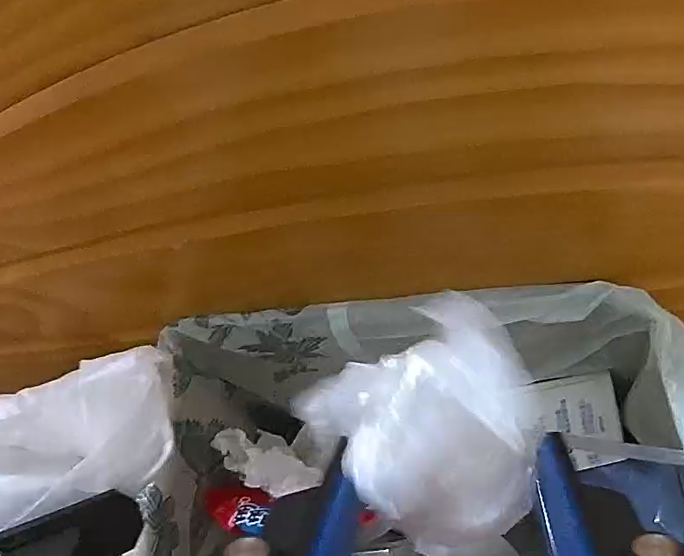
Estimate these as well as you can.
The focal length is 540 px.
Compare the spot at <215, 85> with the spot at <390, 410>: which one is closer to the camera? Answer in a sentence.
That would be the spot at <390, 410>.
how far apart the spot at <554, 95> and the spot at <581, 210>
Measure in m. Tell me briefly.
Around 0.057 metres, point to point.
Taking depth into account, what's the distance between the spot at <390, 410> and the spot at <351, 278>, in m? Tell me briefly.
Estimated: 0.124 metres.
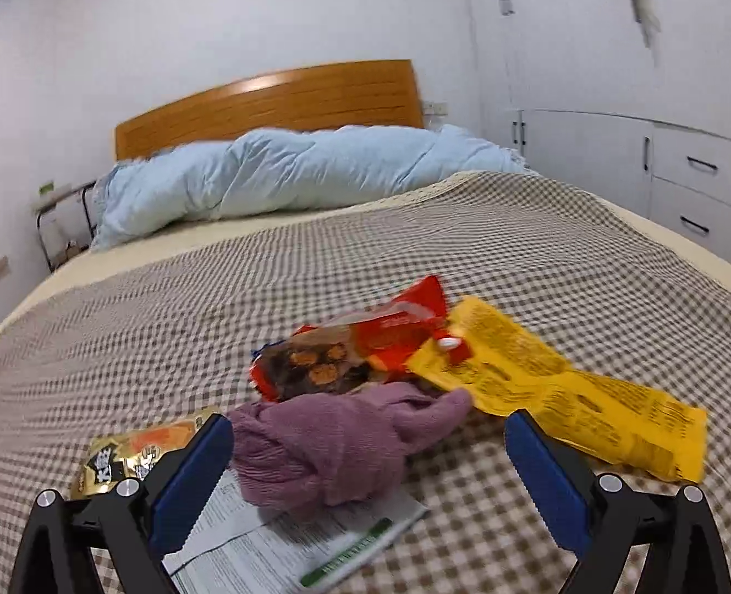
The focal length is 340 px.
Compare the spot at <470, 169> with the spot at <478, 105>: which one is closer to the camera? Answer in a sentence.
That would be the spot at <470, 169>.
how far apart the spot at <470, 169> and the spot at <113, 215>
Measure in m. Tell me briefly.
Around 1.185 metres, point to point.
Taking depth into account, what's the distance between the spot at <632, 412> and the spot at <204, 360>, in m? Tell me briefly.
Estimated: 0.354 metres.
